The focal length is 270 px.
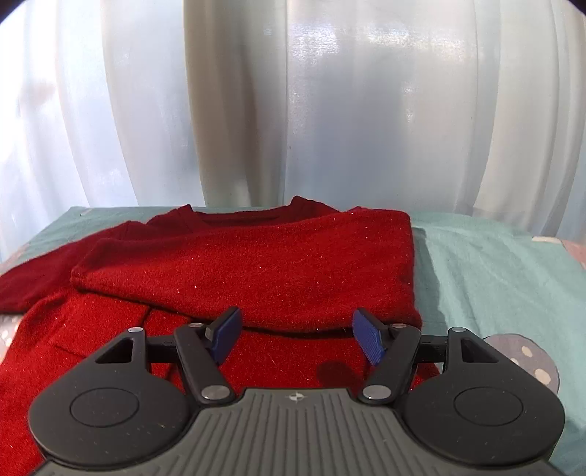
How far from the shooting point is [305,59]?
0.348 m

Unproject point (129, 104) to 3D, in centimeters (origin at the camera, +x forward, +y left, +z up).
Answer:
(41.3, 33.9, 29.0)

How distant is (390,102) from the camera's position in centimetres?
36.0

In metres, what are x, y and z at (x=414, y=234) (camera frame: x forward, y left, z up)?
(0.335, -0.154, 0.018)

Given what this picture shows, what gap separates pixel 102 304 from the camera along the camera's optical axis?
258 millimetres

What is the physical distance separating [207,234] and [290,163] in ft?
0.660

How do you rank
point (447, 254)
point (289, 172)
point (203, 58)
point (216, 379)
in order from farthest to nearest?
point (289, 172)
point (203, 58)
point (447, 254)
point (216, 379)

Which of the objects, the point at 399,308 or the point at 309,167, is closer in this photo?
the point at 399,308

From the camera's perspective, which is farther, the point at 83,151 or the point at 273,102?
the point at 83,151

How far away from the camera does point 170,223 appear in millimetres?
405

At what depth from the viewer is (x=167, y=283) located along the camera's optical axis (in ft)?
0.858

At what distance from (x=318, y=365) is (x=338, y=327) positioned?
0.034 m

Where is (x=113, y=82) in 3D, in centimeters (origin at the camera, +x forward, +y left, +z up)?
(38.4, 37.8, 34.1)

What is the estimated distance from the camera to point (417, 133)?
0.377m

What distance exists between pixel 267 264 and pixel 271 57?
32.8 centimetres

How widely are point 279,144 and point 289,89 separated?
0.098 meters

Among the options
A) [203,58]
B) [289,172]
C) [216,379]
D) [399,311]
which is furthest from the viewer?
[289,172]

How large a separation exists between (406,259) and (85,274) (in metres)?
0.387

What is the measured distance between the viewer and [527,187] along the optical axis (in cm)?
34.0

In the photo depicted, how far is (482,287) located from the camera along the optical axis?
9.49 inches

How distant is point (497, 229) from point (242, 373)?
0.408 m

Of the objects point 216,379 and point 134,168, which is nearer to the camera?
point 216,379

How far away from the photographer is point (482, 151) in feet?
1.155
